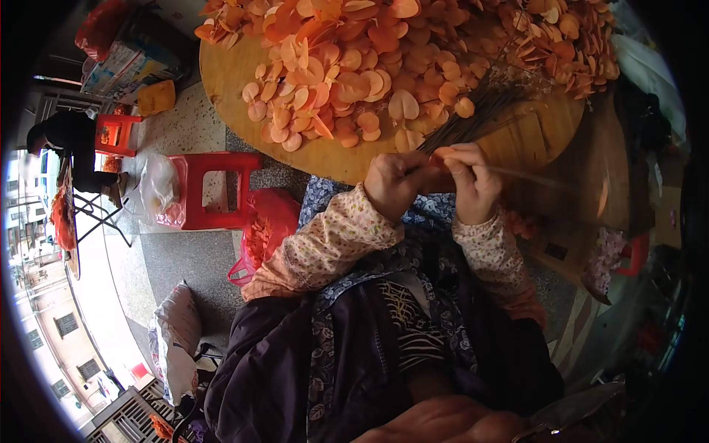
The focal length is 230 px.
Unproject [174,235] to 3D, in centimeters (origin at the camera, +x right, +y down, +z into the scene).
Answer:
(-123.2, 13.4, 119.5)

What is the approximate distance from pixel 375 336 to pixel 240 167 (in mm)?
951

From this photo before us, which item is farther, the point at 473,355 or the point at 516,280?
the point at 516,280

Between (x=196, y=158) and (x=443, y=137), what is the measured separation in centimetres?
78.7

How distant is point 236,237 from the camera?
3.789 feet

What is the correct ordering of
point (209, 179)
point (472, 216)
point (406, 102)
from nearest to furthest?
1. point (472, 216)
2. point (406, 102)
3. point (209, 179)

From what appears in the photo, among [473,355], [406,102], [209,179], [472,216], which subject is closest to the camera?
[473,355]

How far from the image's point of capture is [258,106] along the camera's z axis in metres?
0.32

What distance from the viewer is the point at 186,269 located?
1238 mm

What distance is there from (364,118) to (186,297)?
1648mm

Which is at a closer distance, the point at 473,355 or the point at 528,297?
the point at 473,355

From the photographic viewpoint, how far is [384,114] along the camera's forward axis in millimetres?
293

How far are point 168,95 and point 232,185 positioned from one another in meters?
0.98

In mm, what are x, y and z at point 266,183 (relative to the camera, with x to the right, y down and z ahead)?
(-449, -172, 1100)

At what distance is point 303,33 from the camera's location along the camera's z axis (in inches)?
8.42

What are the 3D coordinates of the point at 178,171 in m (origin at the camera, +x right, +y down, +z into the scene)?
(-0.636, -0.163, 0.632)

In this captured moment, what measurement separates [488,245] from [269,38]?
0.46 meters

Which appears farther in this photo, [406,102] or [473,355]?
[406,102]

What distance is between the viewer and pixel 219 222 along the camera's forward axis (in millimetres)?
791

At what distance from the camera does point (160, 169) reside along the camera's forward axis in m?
0.58

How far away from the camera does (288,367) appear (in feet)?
0.49

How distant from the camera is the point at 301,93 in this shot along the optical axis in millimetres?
287

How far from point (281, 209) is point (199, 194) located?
0.39 meters
